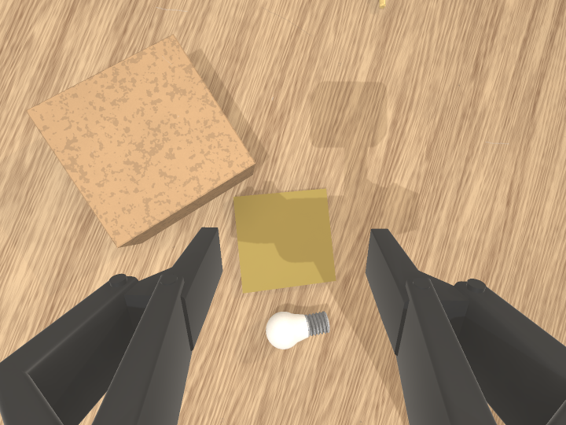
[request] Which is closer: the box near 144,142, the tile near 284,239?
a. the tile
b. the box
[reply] b
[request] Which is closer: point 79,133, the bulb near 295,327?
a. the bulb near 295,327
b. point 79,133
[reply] b
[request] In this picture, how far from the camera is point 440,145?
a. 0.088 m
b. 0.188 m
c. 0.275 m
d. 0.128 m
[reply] c
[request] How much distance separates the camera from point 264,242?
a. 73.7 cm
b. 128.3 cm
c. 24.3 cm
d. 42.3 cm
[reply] c
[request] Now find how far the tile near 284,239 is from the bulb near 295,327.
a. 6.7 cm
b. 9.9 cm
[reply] a
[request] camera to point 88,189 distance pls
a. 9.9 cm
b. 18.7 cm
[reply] b
